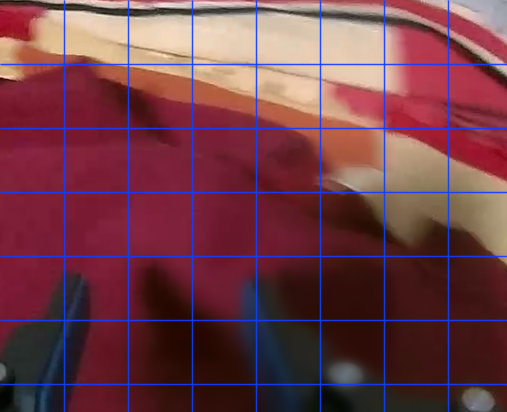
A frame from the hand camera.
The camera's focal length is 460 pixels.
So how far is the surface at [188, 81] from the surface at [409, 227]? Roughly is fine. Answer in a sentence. Between the surface at [188, 81] and the surface at [409, 227], the distance is 16 cm.
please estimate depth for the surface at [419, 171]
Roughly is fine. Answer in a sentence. The surface at [419, 171] lies at roughly 24 cm from the camera.
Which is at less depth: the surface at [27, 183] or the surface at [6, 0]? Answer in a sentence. Of the surface at [6, 0] and the surface at [27, 183], the one nearer the lens is the surface at [27, 183].
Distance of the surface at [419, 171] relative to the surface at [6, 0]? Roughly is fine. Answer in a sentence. The straight-line distance between the surface at [6, 0] and the surface at [419, 171] is 35 cm.
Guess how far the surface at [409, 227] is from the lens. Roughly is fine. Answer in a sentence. The surface at [409, 227] has a depth from the camera of 20 cm.
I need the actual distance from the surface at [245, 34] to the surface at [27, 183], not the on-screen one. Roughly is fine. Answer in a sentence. As the crow flies, the surface at [245, 34] to the surface at [27, 183] is 18 cm.
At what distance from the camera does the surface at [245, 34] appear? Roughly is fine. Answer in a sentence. From the look of it, the surface at [245, 34] is 29 cm from the camera.
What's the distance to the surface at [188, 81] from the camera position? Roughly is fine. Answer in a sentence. From the lens, the surface at [188, 81] is about 28 cm away.
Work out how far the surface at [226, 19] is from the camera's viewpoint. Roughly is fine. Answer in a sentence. The scene depth at the surface at [226, 19] is 29 cm.
